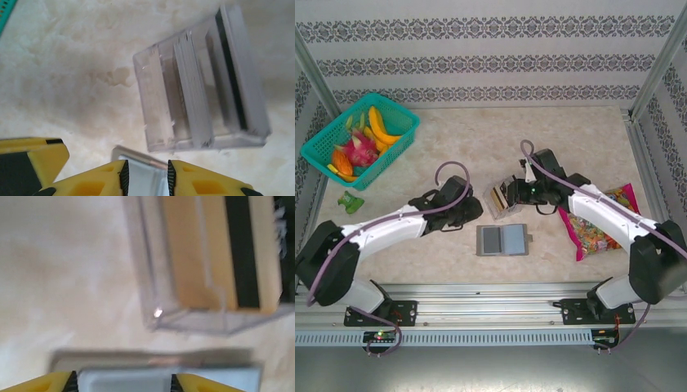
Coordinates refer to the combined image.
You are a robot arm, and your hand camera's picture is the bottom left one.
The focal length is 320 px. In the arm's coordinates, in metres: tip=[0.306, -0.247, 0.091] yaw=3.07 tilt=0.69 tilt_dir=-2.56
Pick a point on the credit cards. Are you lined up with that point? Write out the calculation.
Credit cards: pixel (250, 219)
Going straight down, the gripper lands at: (38, 331)
Gap right in the image ~ 0.089 m
Gap up in the image ~ 0.057 m
Image right, in the arm's axes = (cos(yaw), sin(yaw)) = (cos(3.07), sin(3.07)) = (-0.997, 0.072)
Image up, in the arm's axes = (-sin(yaw), cos(yaw)) = (-0.072, -0.997)
Move = gap right * image right + gap up * image up = 0.089 * (-0.997, 0.072) + 0.057 * (-0.072, -0.997) = (-0.093, -0.050) m
New position = tip + move = (0.306, -0.247) + (-0.093, -0.050) = (0.213, -0.297) m
Length of the move = sqrt((-0.093)**2 + (-0.050)**2) = 0.106 m
Lined up (within 0.02 m)? 0.106 >= 0.02, so no
